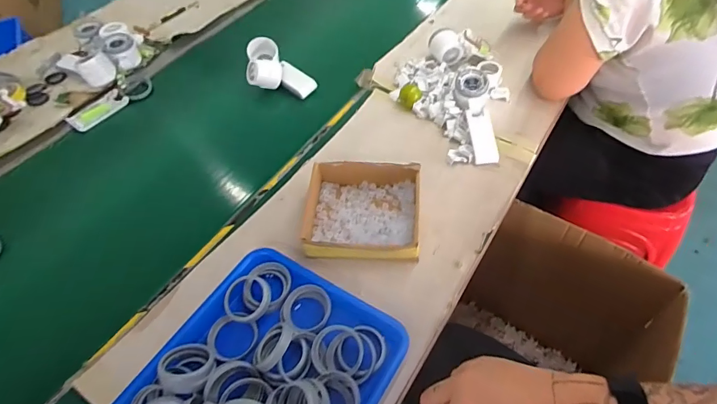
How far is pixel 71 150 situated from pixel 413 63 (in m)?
0.68

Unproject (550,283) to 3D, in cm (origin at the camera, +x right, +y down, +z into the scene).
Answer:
(53.0, 22.4, 116.4)

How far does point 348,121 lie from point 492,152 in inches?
10.41

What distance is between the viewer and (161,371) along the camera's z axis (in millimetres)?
520

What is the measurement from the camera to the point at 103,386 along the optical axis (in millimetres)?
565

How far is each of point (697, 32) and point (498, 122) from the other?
1.044 feet

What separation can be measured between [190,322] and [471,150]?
491 millimetres

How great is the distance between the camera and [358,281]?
606 mm

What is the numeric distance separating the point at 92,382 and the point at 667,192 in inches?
42.12

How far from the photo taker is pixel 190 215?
39.28 inches

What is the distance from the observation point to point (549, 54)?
73.2 centimetres

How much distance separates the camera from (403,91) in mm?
782

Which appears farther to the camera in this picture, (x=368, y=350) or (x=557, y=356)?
(x=557, y=356)

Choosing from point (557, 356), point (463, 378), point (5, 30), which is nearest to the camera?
point (463, 378)

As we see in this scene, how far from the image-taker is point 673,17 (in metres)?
0.60

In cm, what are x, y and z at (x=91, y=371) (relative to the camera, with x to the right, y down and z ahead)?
(-33.1, 21.1, 56.4)

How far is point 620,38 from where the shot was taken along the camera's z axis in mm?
636

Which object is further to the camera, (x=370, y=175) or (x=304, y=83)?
(x=304, y=83)

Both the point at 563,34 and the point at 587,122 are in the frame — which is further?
the point at 587,122

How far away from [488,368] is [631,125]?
0.64 metres

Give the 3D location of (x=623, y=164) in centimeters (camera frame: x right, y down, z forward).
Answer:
(61.4, -8.7, 95.6)

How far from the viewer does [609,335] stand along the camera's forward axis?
3.351 feet

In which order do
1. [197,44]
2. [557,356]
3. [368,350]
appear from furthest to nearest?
[557,356] → [197,44] → [368,350]
